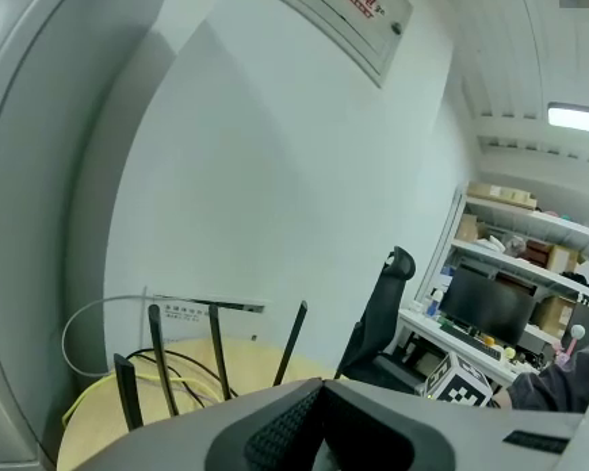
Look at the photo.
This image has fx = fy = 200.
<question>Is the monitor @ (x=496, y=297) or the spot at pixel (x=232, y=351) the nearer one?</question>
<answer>The spot at pixel (x=232, y=351)</answer>
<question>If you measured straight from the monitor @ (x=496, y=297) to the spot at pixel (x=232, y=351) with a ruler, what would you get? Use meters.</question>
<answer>1.726 m</answer>
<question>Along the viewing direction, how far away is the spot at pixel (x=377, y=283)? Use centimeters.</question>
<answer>97.4 cm</answer>
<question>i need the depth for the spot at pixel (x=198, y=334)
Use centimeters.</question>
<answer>46.8 cm</answer>
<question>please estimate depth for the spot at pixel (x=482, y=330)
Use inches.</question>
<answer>39.3 in</answer>
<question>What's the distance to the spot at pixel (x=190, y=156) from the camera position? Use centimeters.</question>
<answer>41.9 cm</answer>
